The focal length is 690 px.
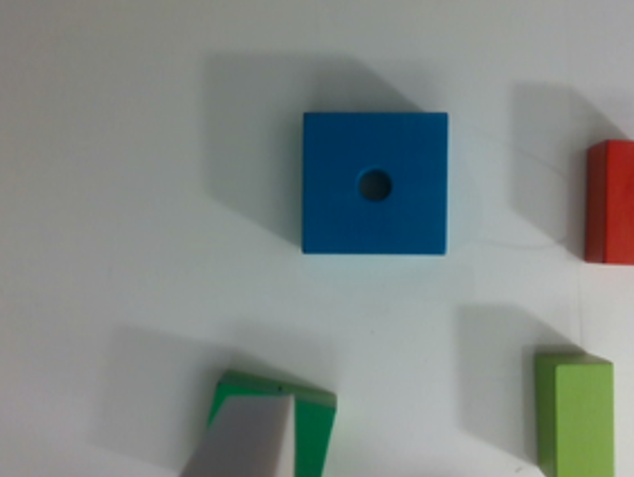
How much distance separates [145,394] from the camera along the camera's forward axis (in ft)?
1.191

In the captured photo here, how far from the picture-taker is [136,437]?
363mm

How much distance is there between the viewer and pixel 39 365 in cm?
36.5

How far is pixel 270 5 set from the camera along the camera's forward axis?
0.360 metres

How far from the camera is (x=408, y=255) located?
0.333 m

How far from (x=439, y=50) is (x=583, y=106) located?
3.13 inches

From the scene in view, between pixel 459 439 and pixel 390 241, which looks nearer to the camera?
pixel 390 241

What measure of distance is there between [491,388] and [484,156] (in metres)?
0.120

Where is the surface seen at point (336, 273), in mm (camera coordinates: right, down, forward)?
(10, 18, 360)

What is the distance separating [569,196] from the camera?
0.356m

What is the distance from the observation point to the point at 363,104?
36.0 centimetres

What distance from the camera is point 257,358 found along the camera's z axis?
0.361 m

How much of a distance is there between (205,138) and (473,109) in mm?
140

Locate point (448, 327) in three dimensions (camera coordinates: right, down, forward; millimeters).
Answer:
(68, 46, 358)

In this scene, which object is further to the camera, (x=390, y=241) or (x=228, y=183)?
(x=228, y=183)

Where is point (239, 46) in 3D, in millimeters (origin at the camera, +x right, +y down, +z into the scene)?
(-40, -100, 361)

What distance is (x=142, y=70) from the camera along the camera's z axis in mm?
363

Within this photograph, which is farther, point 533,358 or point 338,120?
point 533,358

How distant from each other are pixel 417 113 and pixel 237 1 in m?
0.114

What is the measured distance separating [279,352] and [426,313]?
0.259 ft

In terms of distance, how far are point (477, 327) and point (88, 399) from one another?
20.6 centimetres
